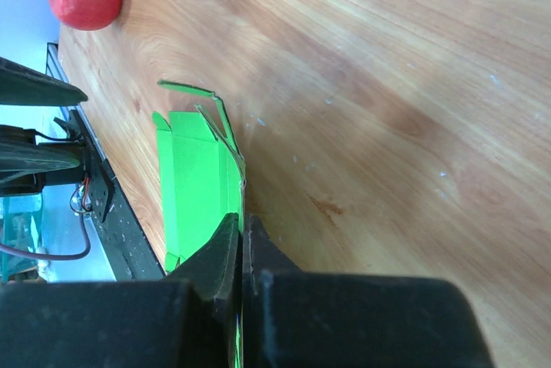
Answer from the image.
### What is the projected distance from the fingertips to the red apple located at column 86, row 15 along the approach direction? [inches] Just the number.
10.9

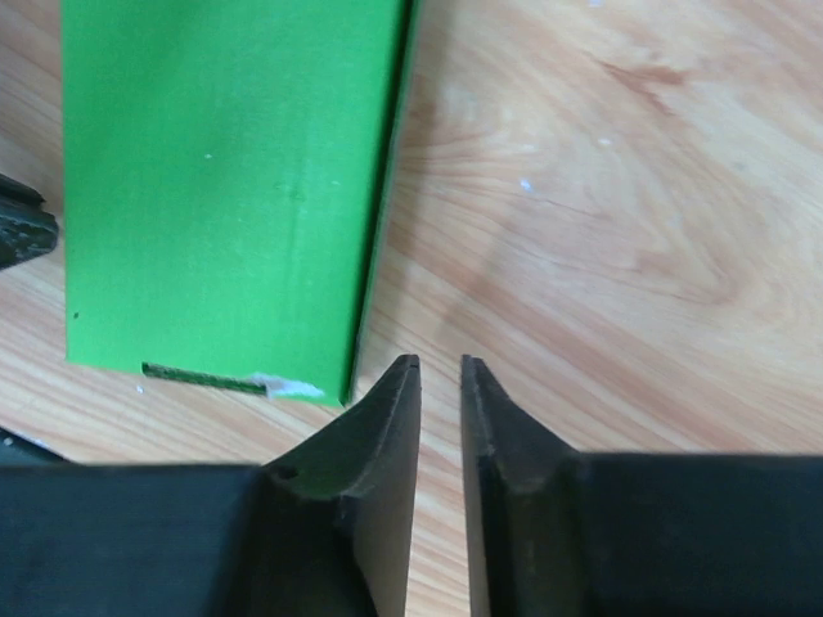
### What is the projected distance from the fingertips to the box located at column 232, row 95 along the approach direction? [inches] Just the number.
1.7

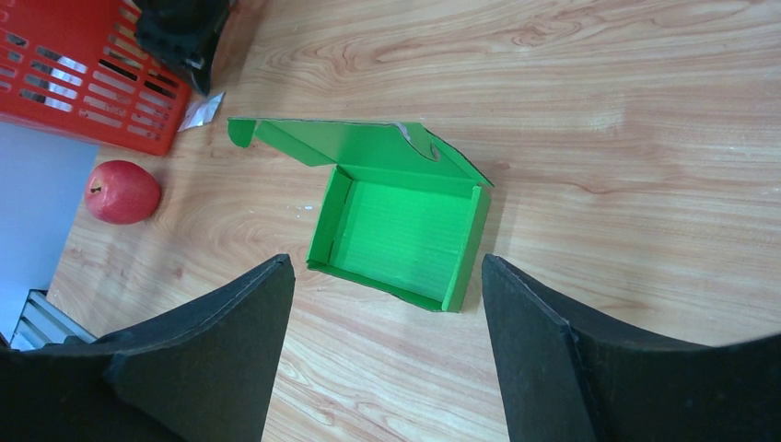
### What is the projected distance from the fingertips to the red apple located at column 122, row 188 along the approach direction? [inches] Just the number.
9.4

